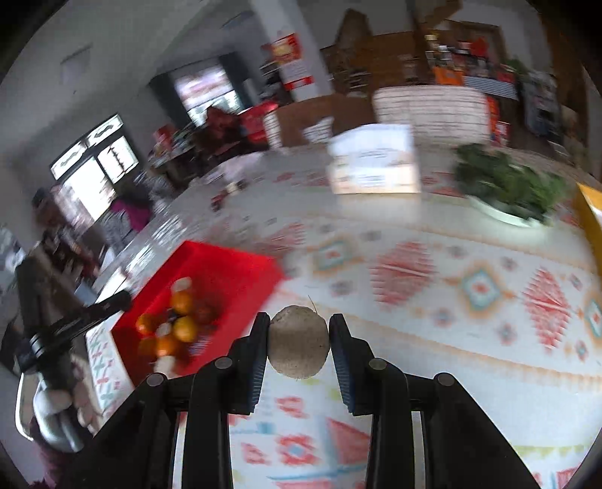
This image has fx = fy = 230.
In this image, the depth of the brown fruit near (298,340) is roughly 10 cm.
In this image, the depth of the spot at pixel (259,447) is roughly 15 cm.
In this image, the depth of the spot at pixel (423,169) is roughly 36 cm.
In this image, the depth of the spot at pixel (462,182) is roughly 26 cm.
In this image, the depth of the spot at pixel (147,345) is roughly 25 cm.
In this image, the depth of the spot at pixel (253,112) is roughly 238 cm.
